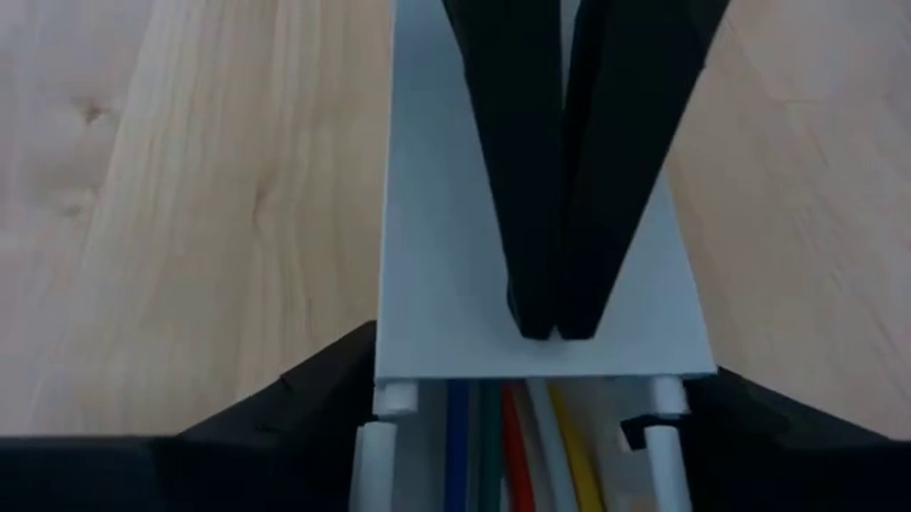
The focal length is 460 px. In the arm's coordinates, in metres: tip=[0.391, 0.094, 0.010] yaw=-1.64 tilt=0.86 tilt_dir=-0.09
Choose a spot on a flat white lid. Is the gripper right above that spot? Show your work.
Flat white lid: pixel (470, 214)
Spot straight below the gripper: (501, 340)
Offset right in the image ≈ -0.009 m
Offset up in the image ≈ 0.011 m
Image right, in the arm's axes = (cos(yaw), sin(yaw)) = (cos(-1.64), sin(-1.64)) = (-0.069, -0.998)
Image up, in the arm's axes = (-sin(yaw), cos(yaw)) = (0.998, -0.069)
Move = offset right * image right + offset up * image up = -0.009 * (-0.069, -0.998) + 0.011 * (0.998, -0.069) = (0.012, 0.008) m
New position = tip + move = (0.391, 0.094) + (0.012, 0.008) = (0.403, 0.102) m
Distance to move = sqrt(0.012^2 + 0.008^2) = 0.014 m
Lined up (within 0.02 m)? 0.014 < 0.02, so yes
